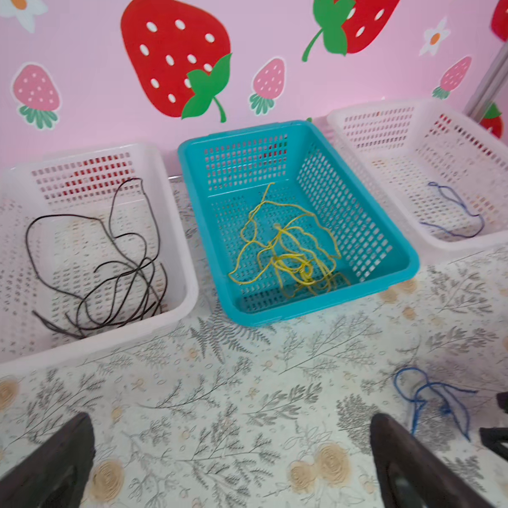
1. To pick up the blue basket at (233, 163), how wide is it across, in centimeters?
Measured across, the blue basket at (233, 163) comes to 26 cm.
2. the depth at the blue basket at (233, 163), in centimeters?
The blue basket at (233, 163) lies at roughly 55 cm from the camera.
3. The white basket at (4, 343) — depth, in centimeters?
The estimated depth of the white basket at (4, 343) from the camera is 35 cm.
